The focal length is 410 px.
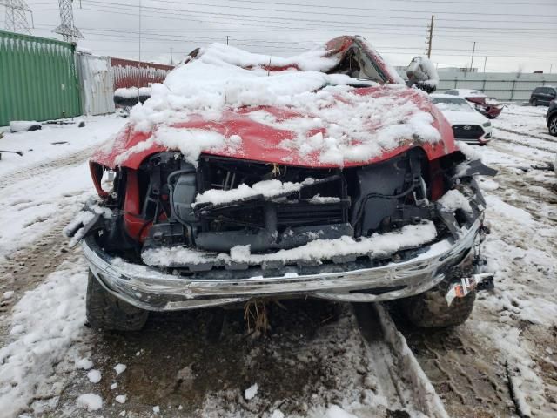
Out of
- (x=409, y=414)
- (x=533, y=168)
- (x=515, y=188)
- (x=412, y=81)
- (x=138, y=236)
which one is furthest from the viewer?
(x=533, y=168)

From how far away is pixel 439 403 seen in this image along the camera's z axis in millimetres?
1938

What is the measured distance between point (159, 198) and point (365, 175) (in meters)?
1.16

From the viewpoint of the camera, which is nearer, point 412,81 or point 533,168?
point 412,81

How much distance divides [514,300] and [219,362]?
2.15 meters

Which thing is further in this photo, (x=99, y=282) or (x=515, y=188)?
(x=515, y=188)

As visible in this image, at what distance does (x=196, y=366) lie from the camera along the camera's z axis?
2.27 metres

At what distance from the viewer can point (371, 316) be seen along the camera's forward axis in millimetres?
2723

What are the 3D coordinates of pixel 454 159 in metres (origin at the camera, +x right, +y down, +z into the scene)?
(1.14, -0.32, 2.68)

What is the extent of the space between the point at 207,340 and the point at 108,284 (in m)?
0.71

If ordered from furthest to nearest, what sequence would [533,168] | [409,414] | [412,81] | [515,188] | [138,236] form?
[533,168] > [515,188] > [412,81] > [138,236] > [409,414]

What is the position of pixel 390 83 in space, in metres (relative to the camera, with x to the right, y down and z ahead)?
(0.95, -1.07, 3.50)

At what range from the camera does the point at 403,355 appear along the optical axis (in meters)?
2.27

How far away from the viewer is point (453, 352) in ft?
7.93

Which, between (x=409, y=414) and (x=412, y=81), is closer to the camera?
(x=409, y=414)

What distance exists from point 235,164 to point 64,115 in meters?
13.1

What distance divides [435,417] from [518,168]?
7.15 meters

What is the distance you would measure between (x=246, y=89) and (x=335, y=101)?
60 centimetres

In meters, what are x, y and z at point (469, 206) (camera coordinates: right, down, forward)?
(1.10, -0.01, 2.37)

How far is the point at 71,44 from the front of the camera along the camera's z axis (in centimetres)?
1350

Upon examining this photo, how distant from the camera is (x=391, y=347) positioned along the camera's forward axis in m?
2.39

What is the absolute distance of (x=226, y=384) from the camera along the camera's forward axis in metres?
2.13

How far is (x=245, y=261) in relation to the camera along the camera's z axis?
6.52 ft
